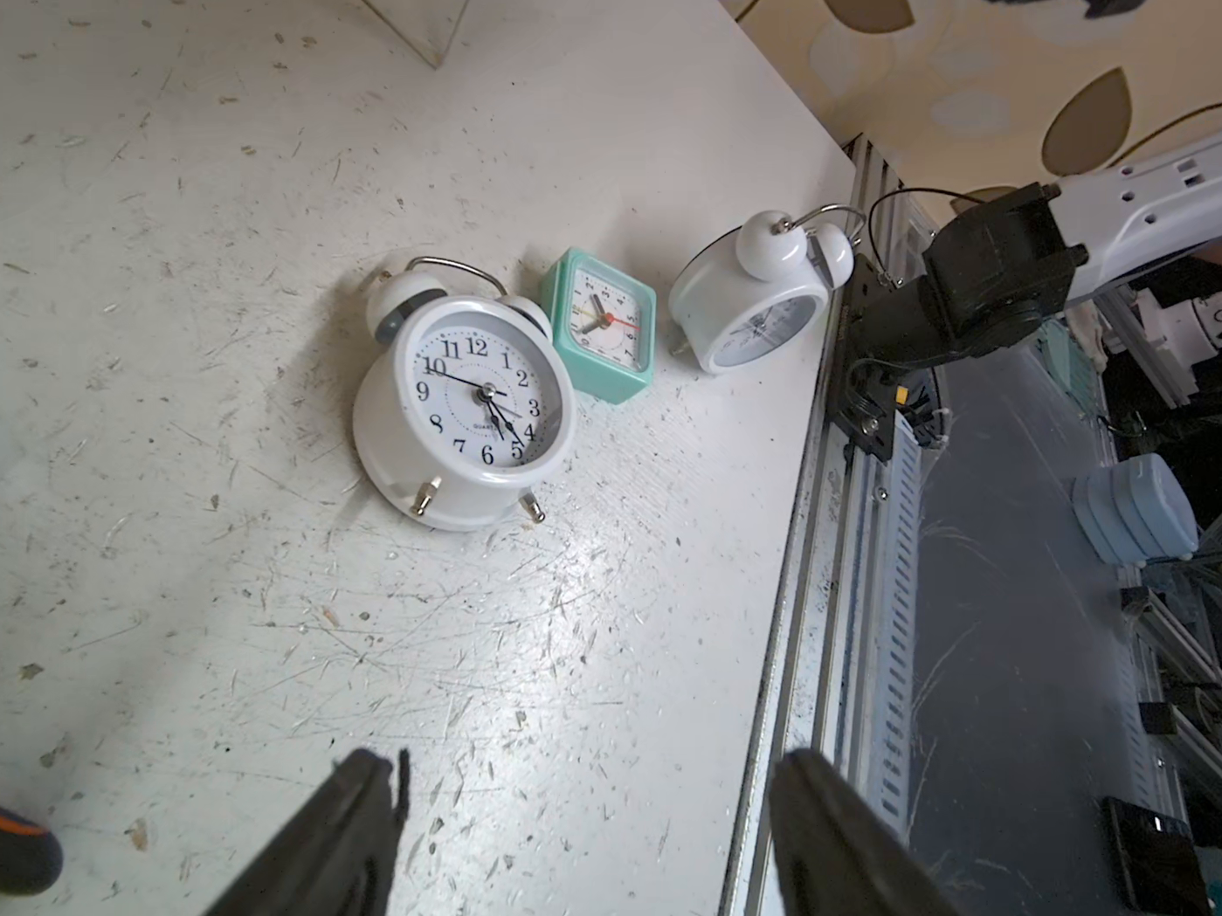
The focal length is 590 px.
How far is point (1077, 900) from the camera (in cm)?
41.8
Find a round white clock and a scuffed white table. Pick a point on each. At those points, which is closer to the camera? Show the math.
Round white clock: pixel (468, 396), depth ≈ 23.6 cm
Scuffed white table: pixel (113, 306), depth ≈ 20.9 cm
Comparison: 20.9 < 23.6
Closer to the camera: scuffed white table
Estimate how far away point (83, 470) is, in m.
0.190
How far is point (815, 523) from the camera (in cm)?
39.4
